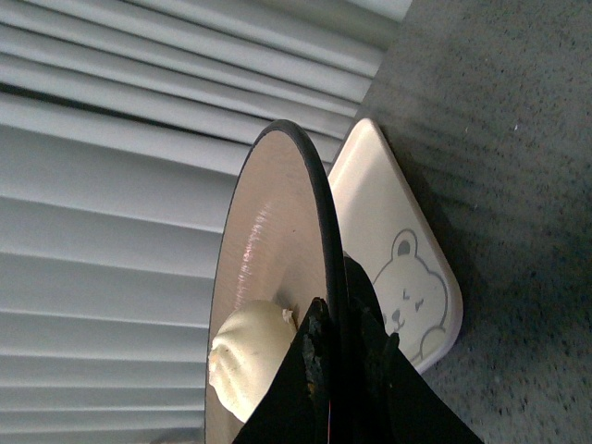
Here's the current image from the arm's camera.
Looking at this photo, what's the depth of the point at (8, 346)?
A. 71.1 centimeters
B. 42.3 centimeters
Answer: A.
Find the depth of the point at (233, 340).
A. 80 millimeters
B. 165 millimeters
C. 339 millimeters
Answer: B.
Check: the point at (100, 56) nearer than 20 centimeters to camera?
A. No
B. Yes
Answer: A.
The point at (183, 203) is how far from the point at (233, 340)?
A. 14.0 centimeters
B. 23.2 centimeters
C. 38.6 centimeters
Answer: C.
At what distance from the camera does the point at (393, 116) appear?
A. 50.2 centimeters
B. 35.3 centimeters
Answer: B.
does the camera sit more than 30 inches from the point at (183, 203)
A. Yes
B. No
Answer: B.
